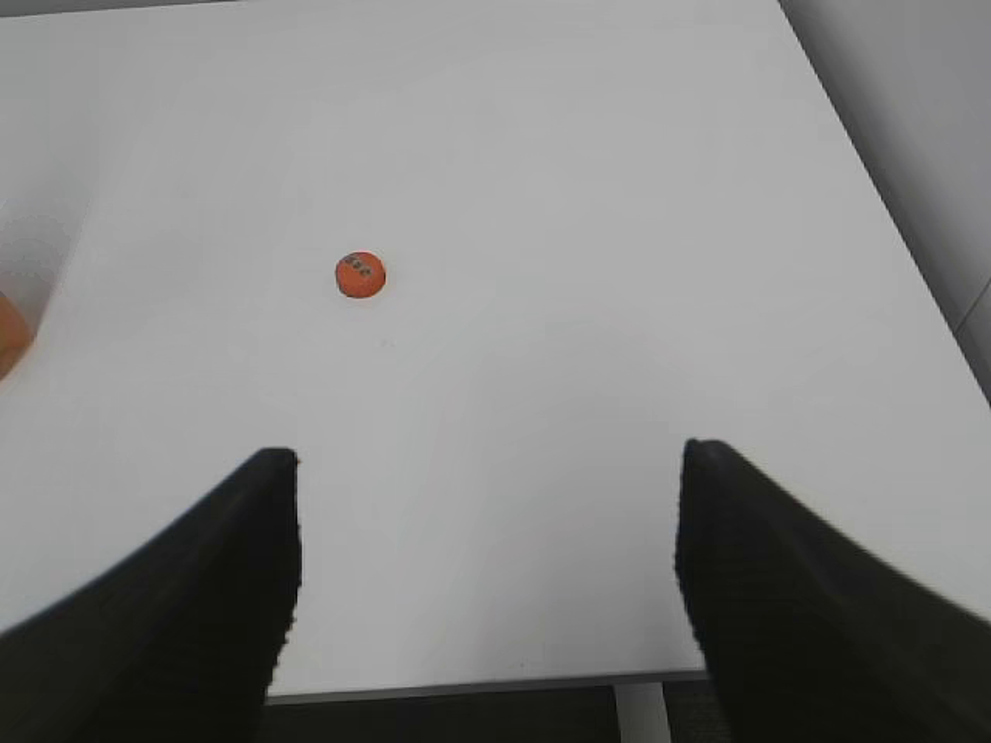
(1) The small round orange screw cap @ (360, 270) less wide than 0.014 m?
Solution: No
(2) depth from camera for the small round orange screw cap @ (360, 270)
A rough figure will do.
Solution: 0.47 m.
